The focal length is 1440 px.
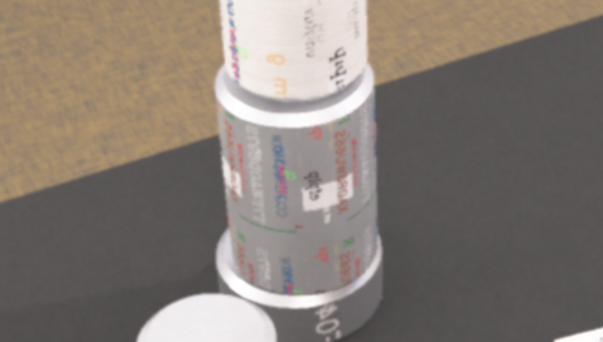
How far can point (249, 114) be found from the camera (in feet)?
2.13

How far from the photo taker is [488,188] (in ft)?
2.71

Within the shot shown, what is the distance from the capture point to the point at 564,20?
226.2 centimetres

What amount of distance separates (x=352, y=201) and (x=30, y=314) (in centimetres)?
19.3

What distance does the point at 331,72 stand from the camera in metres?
0.64

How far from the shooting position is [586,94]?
35.33 inches

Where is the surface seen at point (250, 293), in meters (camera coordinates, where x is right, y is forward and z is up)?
(-0.025, 0.719, -0.060)

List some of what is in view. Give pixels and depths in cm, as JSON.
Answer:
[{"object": "can", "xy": [300, 185], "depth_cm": 66.5}]

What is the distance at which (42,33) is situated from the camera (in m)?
2.30

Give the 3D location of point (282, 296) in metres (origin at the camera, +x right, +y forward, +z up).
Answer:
(-0.009, 0.714, -0.062)

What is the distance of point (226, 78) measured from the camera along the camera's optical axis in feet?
2.20

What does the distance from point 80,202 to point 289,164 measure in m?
0.22

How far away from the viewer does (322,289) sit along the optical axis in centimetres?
70.6
